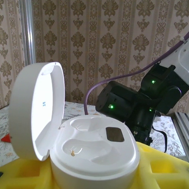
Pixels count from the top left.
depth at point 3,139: 48.1 cm.
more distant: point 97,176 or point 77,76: Point 77,76.
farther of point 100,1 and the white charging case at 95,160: Point 100,1.
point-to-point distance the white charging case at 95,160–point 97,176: 0.8 cm.
